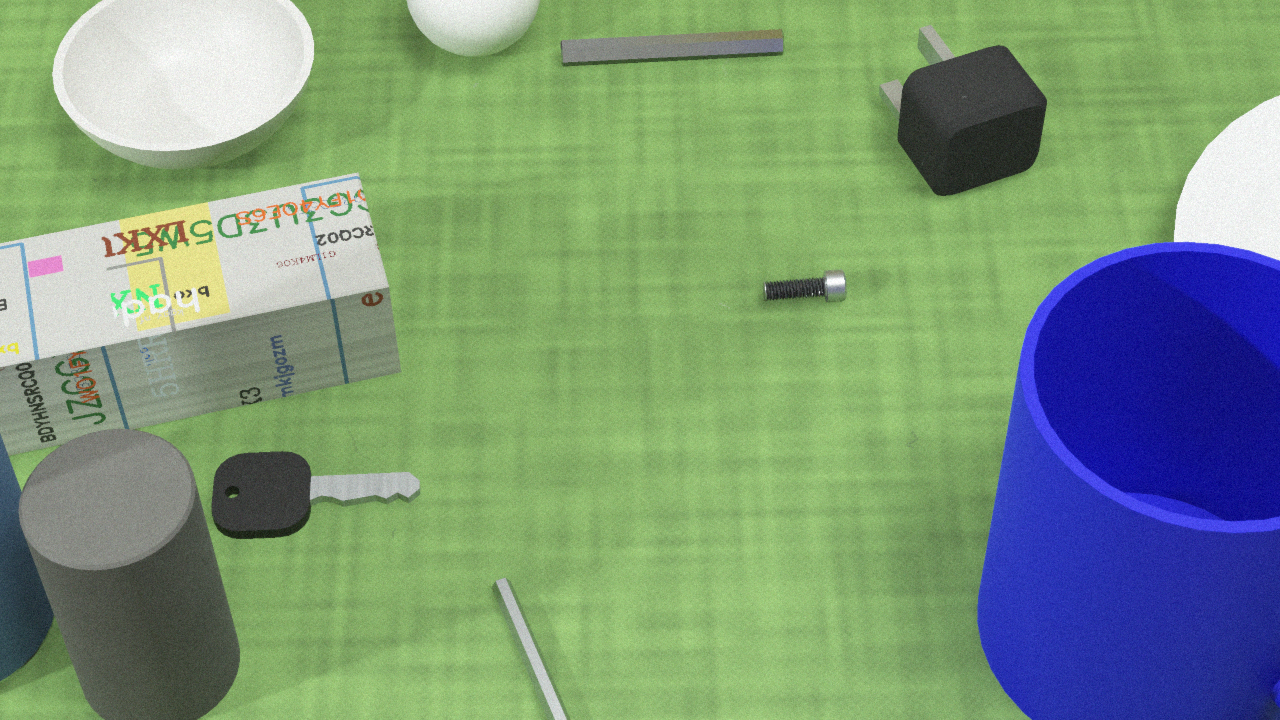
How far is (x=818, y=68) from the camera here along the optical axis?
0.736 meters

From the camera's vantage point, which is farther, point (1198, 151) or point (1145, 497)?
point (1198, 151)

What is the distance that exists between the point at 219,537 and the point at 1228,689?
265 millimetres

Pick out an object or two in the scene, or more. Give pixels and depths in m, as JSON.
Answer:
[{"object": "key", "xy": [291, 493], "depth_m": 0.626}]

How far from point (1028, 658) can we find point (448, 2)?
280 millimetres

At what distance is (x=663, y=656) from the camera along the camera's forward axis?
1.953ft

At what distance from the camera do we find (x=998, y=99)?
2.225 feet

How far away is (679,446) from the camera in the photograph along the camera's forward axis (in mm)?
639

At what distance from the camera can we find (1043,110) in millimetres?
683

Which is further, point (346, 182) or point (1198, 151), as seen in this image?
point (1198, 151)

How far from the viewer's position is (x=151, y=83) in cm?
72.9

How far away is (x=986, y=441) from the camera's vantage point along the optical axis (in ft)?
2.095

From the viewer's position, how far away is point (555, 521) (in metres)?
0.623

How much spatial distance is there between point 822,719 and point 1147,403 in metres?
0.116

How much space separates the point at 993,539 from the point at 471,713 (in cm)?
13.8

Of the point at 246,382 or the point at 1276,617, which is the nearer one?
the point at 1276,617

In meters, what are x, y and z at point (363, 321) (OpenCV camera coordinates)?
(-0.076, -0.011, 0.636)

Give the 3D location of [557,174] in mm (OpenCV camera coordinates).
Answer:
(-25, -57, 707)
